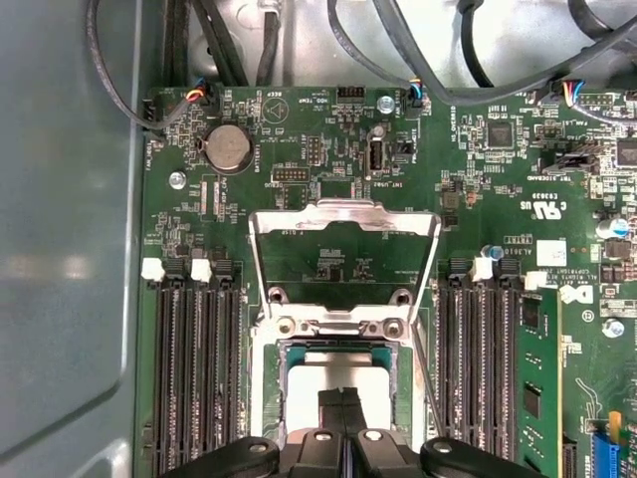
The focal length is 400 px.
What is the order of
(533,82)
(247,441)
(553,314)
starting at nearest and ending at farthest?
(247,441)
(553,314)
(533,82)

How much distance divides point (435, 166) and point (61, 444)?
0.178 meters

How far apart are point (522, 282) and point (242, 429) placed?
0.136 metres

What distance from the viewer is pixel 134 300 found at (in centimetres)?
17.4

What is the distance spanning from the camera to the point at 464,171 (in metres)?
0.177

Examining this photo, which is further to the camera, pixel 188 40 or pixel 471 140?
pixel 188 40

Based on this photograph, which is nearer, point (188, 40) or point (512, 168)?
point (512, 168)

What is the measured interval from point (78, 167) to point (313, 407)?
0.129 meters

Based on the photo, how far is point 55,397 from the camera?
0.127 metres

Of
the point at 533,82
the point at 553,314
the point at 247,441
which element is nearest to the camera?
the point at 247,441

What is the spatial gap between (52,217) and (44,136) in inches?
0.99

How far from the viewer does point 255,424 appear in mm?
173

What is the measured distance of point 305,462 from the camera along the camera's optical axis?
9.3cm

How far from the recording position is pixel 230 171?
17.7cm

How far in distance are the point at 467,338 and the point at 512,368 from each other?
0.022 meters

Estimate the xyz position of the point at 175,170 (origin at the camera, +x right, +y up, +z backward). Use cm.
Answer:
(-6.4, 3.3, -18.0)

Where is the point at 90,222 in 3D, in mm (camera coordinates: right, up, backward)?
(-84, 8, -145)

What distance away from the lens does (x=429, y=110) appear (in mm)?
179

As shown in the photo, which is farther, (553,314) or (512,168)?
(512,168)

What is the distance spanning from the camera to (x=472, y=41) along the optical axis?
0.183 m

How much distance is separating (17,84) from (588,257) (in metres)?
0.222

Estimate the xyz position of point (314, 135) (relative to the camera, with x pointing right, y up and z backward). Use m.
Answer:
(-0.001, 0.049, -0.180)

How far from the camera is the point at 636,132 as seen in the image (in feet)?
0.578
